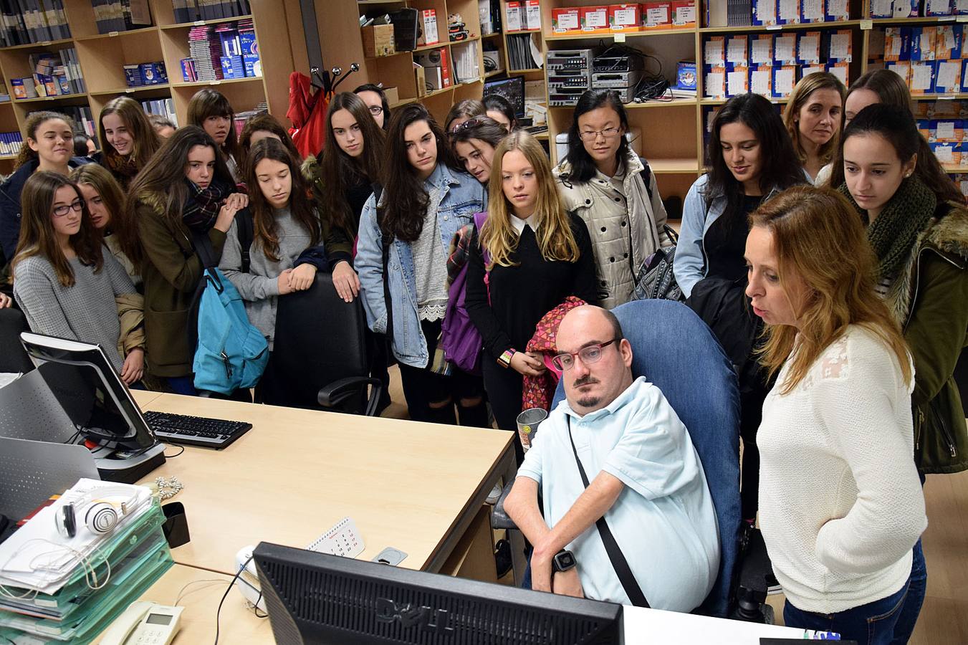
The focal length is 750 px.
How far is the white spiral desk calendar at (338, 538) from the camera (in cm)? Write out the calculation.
Endpoints: (305, 548), (364, 547)
Actual span ≈ 13.7 cm
Span in the image = √((364 - 305)² + (548 - 547)²) = 59 px
Depth = focal length × actual span / span in the image = 750 × 13.7 / 59 = 174.2 cm
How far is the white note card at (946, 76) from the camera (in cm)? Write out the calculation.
Endpoints: (933, 76), (962, 76)
Actual span ≈ 16.9 cm
Span in the image = 962 - 933 = 29 px
Depth = focal length × actual span / span in the image = 750 × 16.9 / 29 = 437.1 cm
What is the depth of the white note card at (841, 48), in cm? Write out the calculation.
Endpoints: (840, 30), (840, 61)
Actual span ≈ 18.5 cm
Span in the image = 61 - 30 = 31 px
Depth = focal length × actual span / span in the image = 750 × 18.5 / 31 = 447.6 cm
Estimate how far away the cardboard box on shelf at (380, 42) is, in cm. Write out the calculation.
Endpoints: (362, 38), (394, 38)
Actual span ≈ 21.1 cm
Span in the image = 394 - 362 = 32 px
Depth = focal length × actual span / span in the image = 750 × 21.1 / 32 = 494.5 cm
